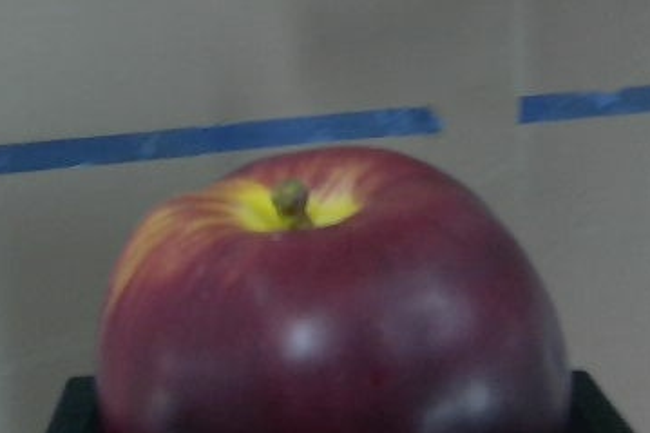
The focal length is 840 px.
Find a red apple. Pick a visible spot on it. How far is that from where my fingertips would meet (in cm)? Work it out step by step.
Where the fingertips would meet: at (323, 404), depth: about 16.0 cm
Red apple: at (332, 339), depth: about 13.5 cm
Forward = object depth - fingertip depth = 13.5 - 16.0 = -2.5 cm
Right of the fingertips: about -0.1 cm
Down from the fingertips: about -1.9 cm
Straight-line distance = sqrt(forward^2 + right^2 + down^2) = sqrt((-2.5)^2 + (-0.1)^2 + (-1.9)^2) = 3.1 cm
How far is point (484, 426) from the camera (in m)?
0.134
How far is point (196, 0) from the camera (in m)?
0.285
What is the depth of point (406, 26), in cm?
29.5
